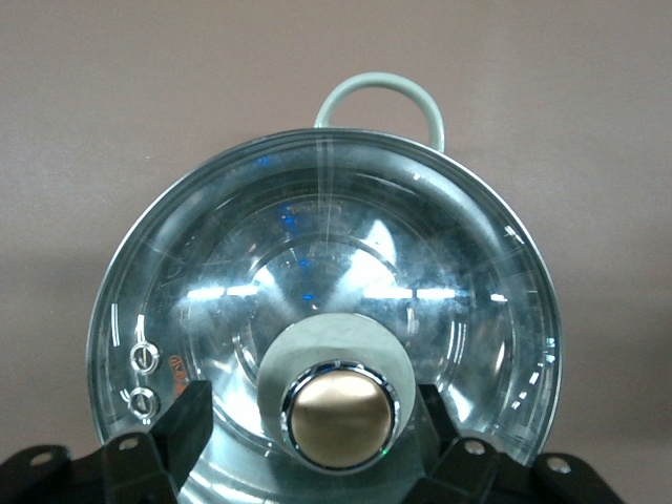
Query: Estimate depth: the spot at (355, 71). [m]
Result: 0.329 m
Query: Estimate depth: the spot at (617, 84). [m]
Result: 0.348 m
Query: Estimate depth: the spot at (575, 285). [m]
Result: 0.356 m
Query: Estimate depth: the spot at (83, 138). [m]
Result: 0.315 m
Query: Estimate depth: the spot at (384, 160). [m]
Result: 0.183 m
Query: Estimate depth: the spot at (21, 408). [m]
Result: 0.325 m
